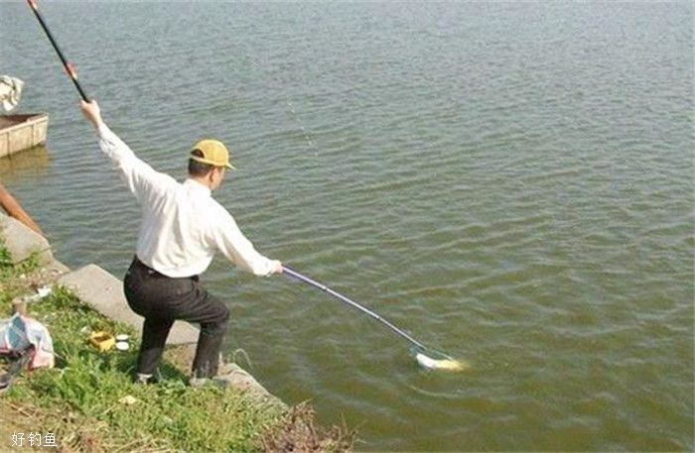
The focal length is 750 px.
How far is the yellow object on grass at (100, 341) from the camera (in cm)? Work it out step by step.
Edge pixels: (89, 340), (115, 340)
True size: about 22.4 cm
Apparent size = 115 - 89 = 26 px
Distance = focal length * true size / apparent size = 750 * 22.4 / 26 = 646.2 cm
